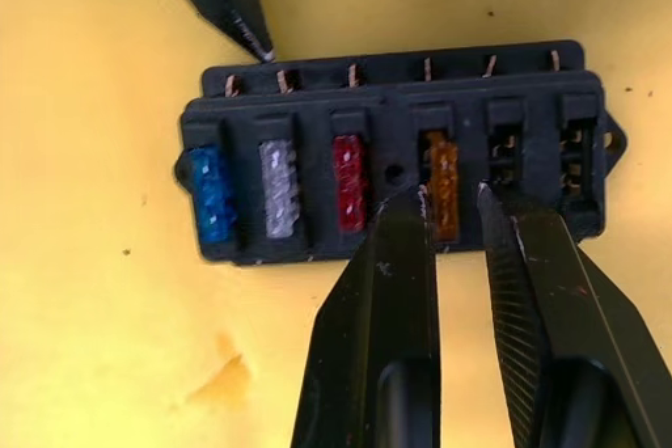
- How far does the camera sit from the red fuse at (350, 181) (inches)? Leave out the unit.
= 4.2
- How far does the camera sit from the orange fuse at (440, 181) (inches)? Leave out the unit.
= 4.2
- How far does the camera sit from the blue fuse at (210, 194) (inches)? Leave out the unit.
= 4.2
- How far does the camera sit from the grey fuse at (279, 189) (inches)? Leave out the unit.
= 4.2
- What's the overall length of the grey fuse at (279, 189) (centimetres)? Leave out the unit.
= 2.1
